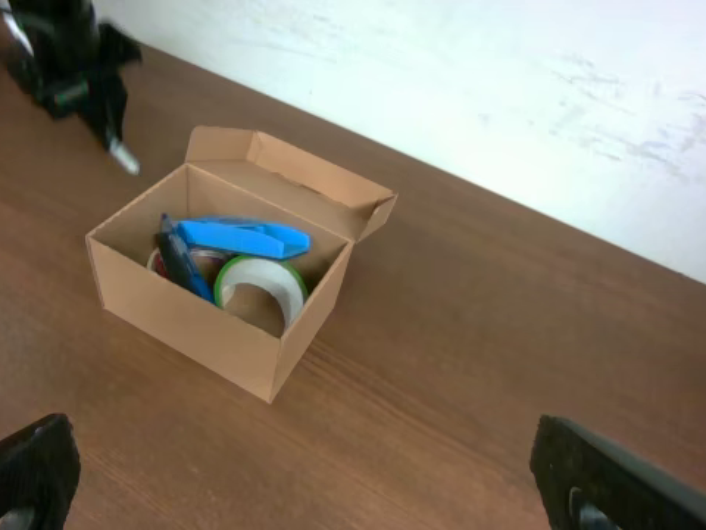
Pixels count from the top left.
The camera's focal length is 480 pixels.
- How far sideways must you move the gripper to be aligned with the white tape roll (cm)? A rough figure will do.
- 5 cm left
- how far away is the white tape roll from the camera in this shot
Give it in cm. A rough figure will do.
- approximately 46 cm
